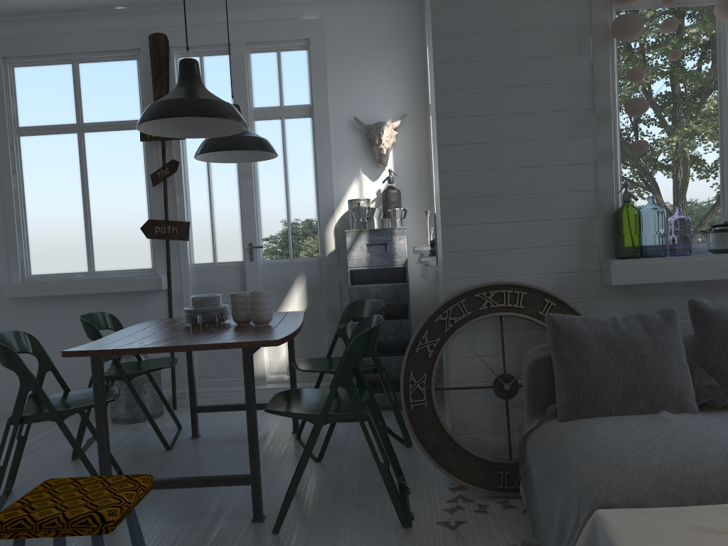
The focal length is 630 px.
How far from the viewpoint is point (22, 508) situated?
2.09 meters

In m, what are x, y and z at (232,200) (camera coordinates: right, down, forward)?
(-1.23, -0.79, 5.92)

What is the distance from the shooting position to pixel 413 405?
3.41 metres

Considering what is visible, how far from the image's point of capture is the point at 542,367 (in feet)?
9.94

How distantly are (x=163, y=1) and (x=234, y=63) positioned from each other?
0.81 m

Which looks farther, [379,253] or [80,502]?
[379,253]

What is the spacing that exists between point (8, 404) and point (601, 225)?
217 inches

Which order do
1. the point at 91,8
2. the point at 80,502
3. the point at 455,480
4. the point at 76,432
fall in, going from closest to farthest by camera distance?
the point at 80,502
the point at 455,480
the point at 76,432
the point at 91,8

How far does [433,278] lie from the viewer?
425cm

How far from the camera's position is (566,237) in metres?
3.49

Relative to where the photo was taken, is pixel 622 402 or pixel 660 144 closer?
pixel 622 402

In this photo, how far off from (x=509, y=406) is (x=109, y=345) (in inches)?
86.6

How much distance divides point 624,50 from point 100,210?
4.67 metres

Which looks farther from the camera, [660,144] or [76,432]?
[76,432]

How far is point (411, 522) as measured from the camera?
10.2 ft

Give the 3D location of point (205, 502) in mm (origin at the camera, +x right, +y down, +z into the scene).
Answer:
(-883, 1211, 3504)

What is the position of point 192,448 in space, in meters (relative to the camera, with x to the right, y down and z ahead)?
(-1.23, 1.17, 4.52)

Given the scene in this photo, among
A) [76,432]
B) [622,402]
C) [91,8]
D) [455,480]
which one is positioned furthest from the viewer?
[91,8]

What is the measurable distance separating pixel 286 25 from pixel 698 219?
395 cm

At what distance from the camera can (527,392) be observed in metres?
3.07

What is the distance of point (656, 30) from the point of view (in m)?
3.49

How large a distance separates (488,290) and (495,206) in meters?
0.47

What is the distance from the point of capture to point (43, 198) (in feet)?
19.5
